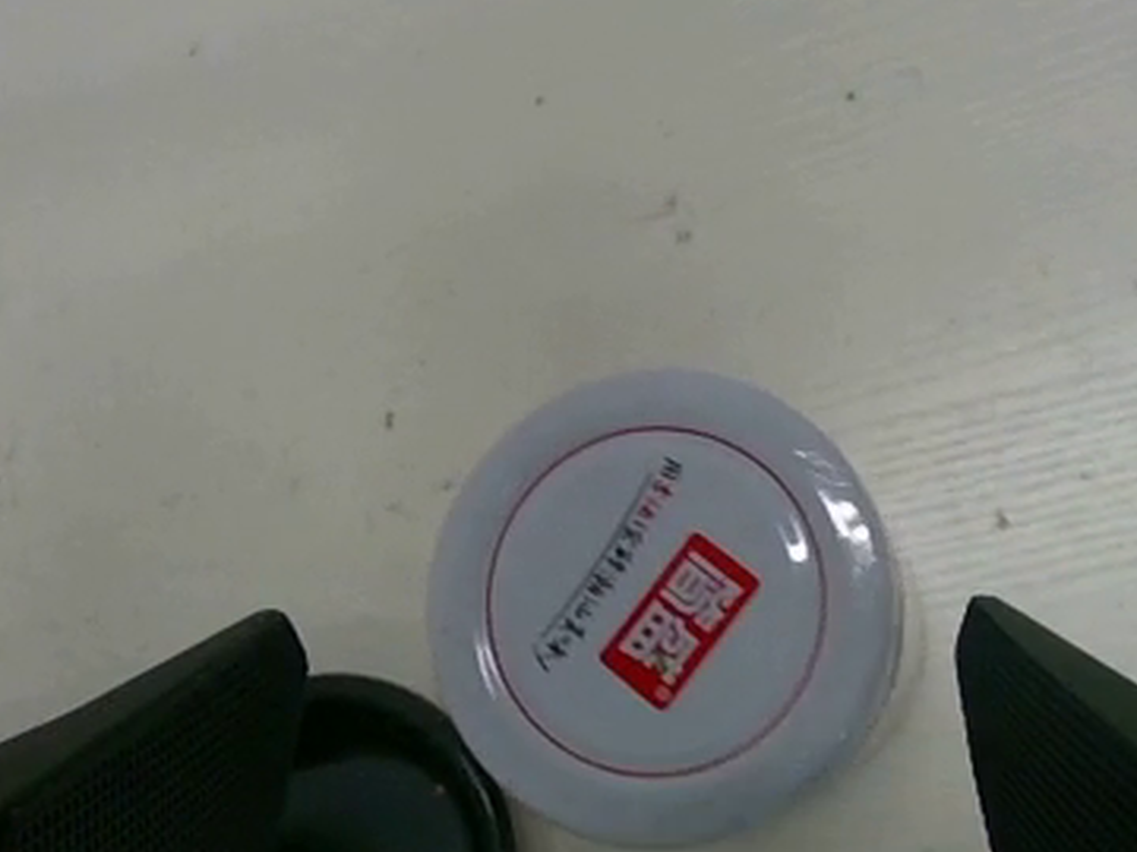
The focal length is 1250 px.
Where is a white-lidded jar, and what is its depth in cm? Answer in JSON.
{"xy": [667, 588], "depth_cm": 15.8}
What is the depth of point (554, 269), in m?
0.27
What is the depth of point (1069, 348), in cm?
24.6
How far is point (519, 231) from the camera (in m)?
0.28
